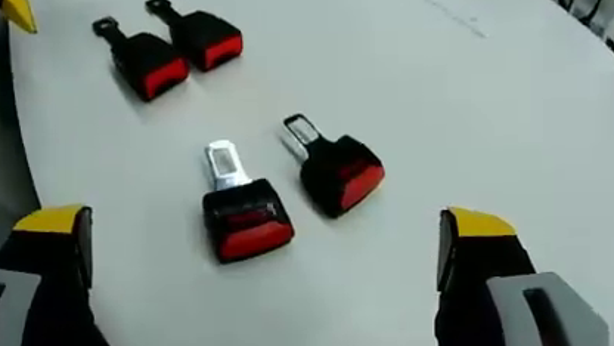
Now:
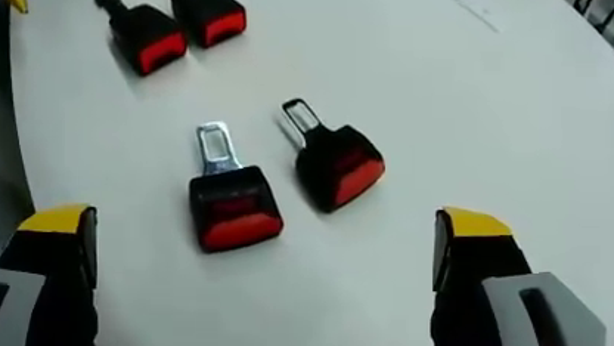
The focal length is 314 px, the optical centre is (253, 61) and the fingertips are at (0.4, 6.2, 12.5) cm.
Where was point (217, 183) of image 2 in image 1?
[229, 197]
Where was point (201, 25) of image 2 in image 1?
[200, 50]
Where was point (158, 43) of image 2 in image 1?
[161, 69]
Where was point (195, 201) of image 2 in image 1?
[210, 216]
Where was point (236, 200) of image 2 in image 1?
[249, 212]
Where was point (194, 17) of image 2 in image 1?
[192, 42]
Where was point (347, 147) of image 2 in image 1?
[349, 156]
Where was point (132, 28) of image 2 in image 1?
[133, 56]
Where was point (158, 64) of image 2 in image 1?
[162, 89]
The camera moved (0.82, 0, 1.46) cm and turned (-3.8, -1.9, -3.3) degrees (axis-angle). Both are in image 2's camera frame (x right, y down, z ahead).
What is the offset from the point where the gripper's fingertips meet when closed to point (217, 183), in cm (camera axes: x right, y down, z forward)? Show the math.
Match in image 1: (229, 197)
Lens distortion: small
With the camera's turn undone = (229, 197) rotated by (3.8, 1.9, 3.3) degrees = (233, 171)
Disparity in x = 233 - 217 = 16 px
Pixels from centre = 233 - 253 = -20 px
Depth = (focal length * move right - pixels from centre * move ahead) / disparity = (314 * 0.82 - (-20) * 1.46) / 16 = (257.48 - (-29.2)) / 16 = 286.68 / 16 = 17.9 cm
Right of the camera: about -2.1 cm
Down from the camera: about 7.3 cm
From the fingertips = (right, down, depth) - fingertips = (-2.1, 7.3, 17.9) - (0.4, 6.2, 12.5) = (-2.5, 1.1, 5.4) cm
Between the fingers? no
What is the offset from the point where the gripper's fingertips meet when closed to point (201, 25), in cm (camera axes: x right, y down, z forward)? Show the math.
Match in image 1: (200, 50)
Lens distortion: small
With the camera's turn undone = (200, 50) rotated by (3.8, 1.9, 3.3) degrees = (212, 26)
Disparity in x = 212 - 201 = 11 px
Pixels from centre = 212 - 253 = -41 px
Depth = (focal length * move right - pixels from centre * move ahead) / disparity = (314 * 0.82 - (-41) * 1.46) / 11 = (257.48 - (-59.86)) / 11 = 317.34 / 11 = 28.8 cm
Right of the camera = (x - centre x) * depth / focal length = (201 - 253) * 28.8 / 314 = -4.8 cm
Down from the camera = (y - centre y) * depth / focal length = (25 - 61) * 28.8 / 314 = -3.3 cm
From the fingertips = (right, down, depth) - fingertips = (-4.8, -3.3, 28.8) - (0.4, 6.2, 12.5) = (-5.2, -9.5, 16.3) cm
Between the fingers? no
